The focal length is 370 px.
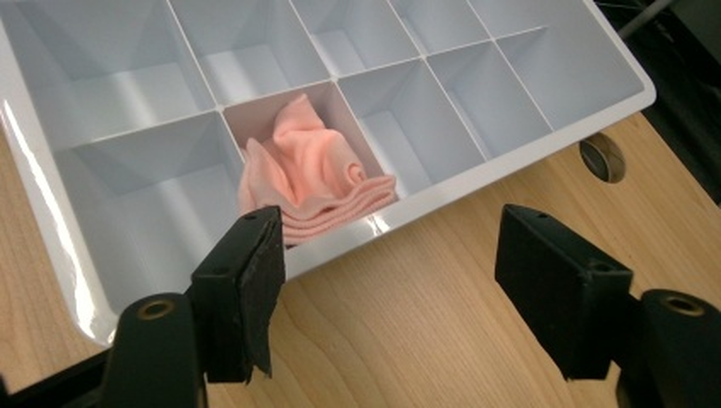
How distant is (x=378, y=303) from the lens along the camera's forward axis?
0.697 ft

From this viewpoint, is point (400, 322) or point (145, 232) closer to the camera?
point (145, 232)

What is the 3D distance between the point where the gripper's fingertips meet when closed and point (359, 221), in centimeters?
2.7

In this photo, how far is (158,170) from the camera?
7.32 inches

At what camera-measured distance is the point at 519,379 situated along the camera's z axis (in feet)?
0.728

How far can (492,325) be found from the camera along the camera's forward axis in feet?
0.750

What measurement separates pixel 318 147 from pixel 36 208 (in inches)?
4.38

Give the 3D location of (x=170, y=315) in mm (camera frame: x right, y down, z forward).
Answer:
(-32, 19, 62)

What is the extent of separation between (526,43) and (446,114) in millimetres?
108

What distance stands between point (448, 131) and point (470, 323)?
117 mm

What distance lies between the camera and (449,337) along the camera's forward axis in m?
0.218

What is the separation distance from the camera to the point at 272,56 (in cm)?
24.3

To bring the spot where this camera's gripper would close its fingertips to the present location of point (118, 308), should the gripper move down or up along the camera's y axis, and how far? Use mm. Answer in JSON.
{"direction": "down", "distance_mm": 26}

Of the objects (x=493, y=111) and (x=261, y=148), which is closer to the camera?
(x=261, y=148)

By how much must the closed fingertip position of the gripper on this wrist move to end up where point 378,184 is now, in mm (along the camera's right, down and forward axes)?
(-1, -15, 46)

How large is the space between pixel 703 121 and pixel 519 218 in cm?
199.0

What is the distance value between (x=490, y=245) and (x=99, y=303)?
21.7 centimetres

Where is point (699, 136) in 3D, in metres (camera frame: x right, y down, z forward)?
(1.353, -0.266, 1.461)

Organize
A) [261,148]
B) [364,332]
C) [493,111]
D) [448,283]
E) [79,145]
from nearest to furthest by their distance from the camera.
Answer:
1. [79,145]
2. [261,148]
3. [364,332]
4. [448,283]
5. [493,111]

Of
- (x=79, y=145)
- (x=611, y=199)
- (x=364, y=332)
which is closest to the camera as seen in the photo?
(x=79, y=145)

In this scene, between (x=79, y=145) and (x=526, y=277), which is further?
(x=79, y=145)

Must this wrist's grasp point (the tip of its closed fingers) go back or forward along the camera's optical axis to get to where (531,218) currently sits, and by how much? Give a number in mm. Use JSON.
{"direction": "back", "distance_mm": 25}

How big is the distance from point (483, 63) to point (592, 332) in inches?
8.51

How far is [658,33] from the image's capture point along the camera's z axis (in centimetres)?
163.4

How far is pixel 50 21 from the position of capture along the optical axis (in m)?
0.167

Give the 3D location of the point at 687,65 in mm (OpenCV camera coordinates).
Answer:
(1416, -597, 1587)

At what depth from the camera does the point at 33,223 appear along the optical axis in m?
0.176
